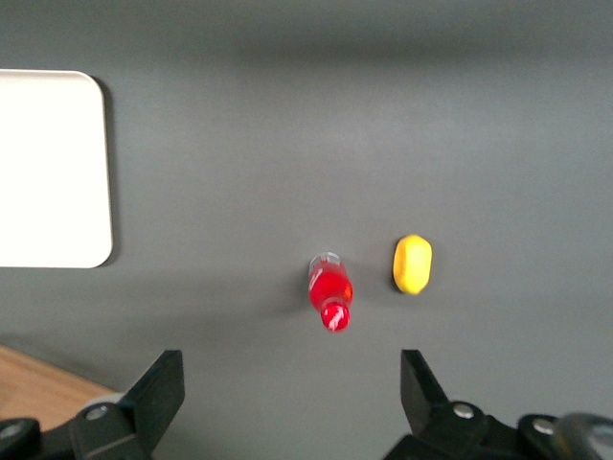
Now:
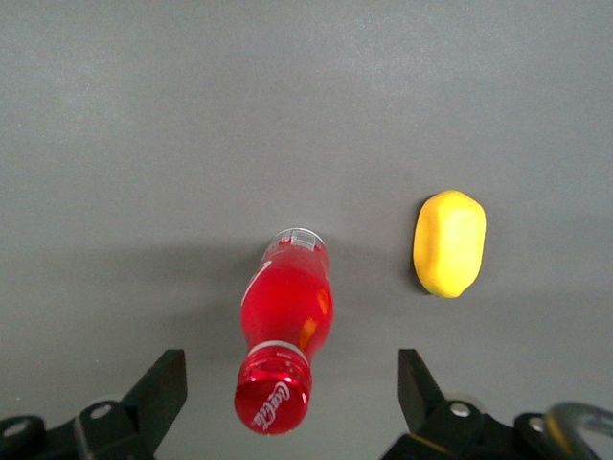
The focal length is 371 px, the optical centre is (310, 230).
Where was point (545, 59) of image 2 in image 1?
[465, 165]
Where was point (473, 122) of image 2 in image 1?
[426, 197]
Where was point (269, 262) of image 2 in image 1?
[322, 269]
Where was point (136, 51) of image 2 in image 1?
[245, 154]
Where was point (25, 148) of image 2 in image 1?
[179, 203]
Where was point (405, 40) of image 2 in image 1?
[390, 153]
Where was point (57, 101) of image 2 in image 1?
[200, 179]
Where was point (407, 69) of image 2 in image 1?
[391, 168]
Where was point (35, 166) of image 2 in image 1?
[183, 213]
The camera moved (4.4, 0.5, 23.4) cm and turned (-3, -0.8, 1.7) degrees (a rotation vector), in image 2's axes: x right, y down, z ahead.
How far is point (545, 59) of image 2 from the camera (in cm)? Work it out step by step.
In image 1: (465, 165)
Lens distortion: small
With the camera's turn undone = (465, 165) rotated by (3, 0.8, -1.7) degrees = (471, 140)
Shift in y = 140 − 59 = 81 px
Pixels from centre = 140 − 230 = -90 px
Depth = (focal length × move down − pixels from centre × move ahead) ÷ shift = (371 × 0.5 − (-90) × 23.4) ÷ 81 = (185.5 − (-2106)) ÷ 81 = 2291.5 ÷ 81 = 28.3 cm
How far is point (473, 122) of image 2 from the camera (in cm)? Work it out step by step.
In image 1: (426, 197)
Lens distortion: small
With the camera's turn undone = (426, 197) rotated by (3, 0.8, -1.7) degrees = (431, 174)
Shift in y = 174 − 122 = 52 px
Pixels from centre = 174 − 230 = -56 px
Depth = (focal length × move down − pixels from centre × move ahead) ÷ shift = (371 × 0.5 − (-56) × 23.4) ÷ 52 = (185.5 − (-1310.4)) ÷ 52 = 1495.9 ÷ 52 = 28.8 cm
